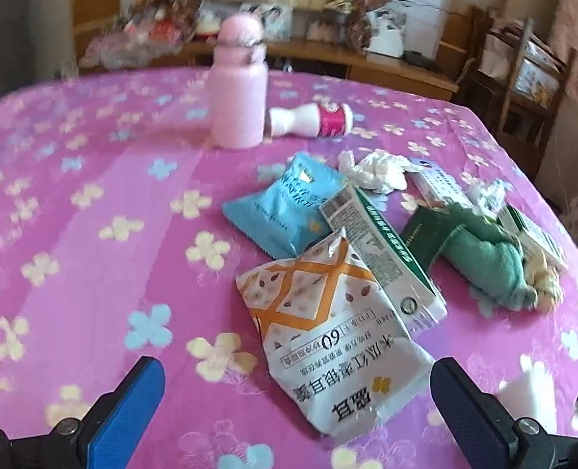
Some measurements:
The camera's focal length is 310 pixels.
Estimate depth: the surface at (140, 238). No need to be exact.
Roughly 10 in from the viewpoint.
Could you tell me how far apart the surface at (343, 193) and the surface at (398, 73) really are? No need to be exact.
Around 52 in.
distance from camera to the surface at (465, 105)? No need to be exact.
It's 57 in away.
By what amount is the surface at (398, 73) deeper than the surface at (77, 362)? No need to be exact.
The surface at (398, 73) is 43 in farther back.
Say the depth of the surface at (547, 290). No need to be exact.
That's 8 in.
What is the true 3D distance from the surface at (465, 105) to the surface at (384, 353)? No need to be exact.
Approximately 71 in.
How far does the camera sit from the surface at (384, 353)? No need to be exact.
Its depth is about 6 in.
